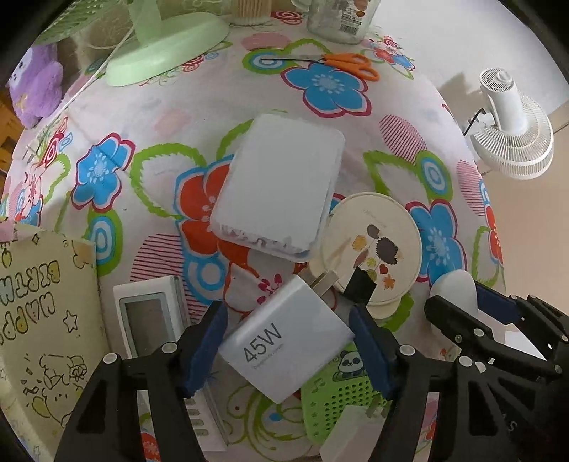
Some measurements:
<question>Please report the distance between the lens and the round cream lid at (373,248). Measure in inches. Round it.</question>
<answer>5</answer>
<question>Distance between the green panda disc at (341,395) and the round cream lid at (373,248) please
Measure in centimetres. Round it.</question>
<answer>10</answer>
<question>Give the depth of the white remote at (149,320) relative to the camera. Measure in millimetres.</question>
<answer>101</answer>
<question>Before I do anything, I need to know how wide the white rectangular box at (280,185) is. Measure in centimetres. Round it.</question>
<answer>6</answer>
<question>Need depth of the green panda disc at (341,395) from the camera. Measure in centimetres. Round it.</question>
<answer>12</answer>
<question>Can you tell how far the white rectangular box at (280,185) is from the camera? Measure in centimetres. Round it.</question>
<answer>11</answer>
